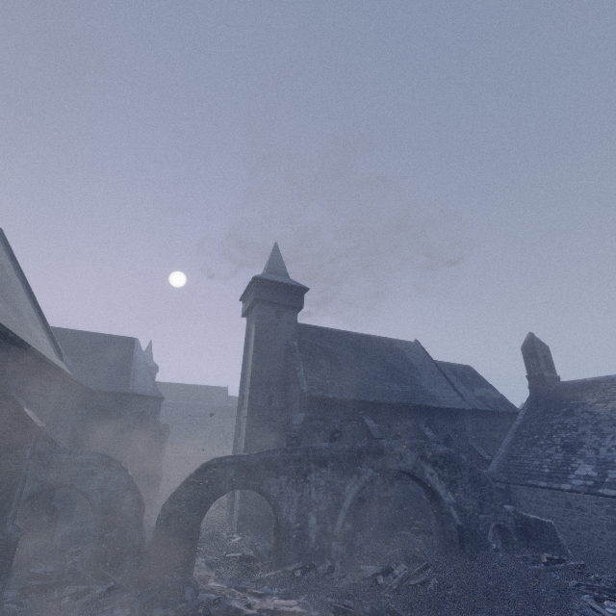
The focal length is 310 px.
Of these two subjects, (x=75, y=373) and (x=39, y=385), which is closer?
(x=39, y=385)

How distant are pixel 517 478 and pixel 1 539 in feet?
75.2

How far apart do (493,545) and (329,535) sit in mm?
9512

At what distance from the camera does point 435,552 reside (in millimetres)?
13641

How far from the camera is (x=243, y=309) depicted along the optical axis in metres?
24.2

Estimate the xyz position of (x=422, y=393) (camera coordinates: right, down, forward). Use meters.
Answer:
(8.18, 6.11, 22.08)

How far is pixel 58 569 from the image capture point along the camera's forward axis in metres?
10.2

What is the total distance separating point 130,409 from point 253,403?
946cm

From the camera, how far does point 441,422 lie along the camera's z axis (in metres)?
21.3

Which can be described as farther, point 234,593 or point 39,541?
point 39,541

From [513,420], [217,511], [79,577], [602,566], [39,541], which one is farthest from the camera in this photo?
[513,420]

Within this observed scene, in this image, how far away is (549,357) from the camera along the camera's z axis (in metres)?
23.8

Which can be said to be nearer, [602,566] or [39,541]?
[39,541]

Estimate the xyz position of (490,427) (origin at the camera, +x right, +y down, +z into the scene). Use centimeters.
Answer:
(1386, 911, 2341)

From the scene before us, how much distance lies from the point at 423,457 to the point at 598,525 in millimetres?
8664

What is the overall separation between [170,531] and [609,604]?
48.6ft

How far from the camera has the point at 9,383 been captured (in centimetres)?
945

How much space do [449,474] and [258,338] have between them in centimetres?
1324

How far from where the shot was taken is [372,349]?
24891 millimetres

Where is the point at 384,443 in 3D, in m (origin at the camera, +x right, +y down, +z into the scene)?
(3.56, 6.30, 14.34)

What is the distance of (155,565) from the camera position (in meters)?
10.2

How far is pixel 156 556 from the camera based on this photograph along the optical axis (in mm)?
10320

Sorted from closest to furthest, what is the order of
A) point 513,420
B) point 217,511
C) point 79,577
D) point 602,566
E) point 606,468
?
1. point 79,577
2. point 602,566
3. point 606,468
4. point 217,511
5. point 513,420
